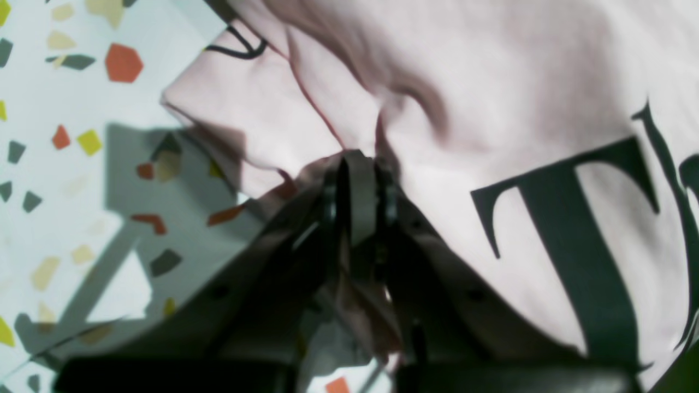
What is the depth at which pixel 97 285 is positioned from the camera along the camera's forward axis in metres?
0.098

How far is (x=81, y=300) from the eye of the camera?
97 mm

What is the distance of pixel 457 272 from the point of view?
7.0cm

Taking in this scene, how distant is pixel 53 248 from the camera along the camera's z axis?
9.6 centimetres

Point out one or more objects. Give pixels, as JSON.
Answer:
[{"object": "T-shirt", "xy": [492, 81]}]

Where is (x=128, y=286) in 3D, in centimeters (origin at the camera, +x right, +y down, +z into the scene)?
(-7.6, 2.9, 9.9)

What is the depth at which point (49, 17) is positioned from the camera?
3.67 inches

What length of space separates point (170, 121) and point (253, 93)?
0.030m

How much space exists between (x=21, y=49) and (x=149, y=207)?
2.48 inches

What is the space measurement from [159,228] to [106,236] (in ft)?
0.055

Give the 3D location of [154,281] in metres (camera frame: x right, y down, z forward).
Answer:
(-0.068, 0.028, 0.100)

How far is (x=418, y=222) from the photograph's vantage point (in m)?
0.086

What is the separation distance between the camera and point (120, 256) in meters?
0.099

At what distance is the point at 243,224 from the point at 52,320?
0.068 m

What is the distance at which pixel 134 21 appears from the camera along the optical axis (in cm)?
9.8
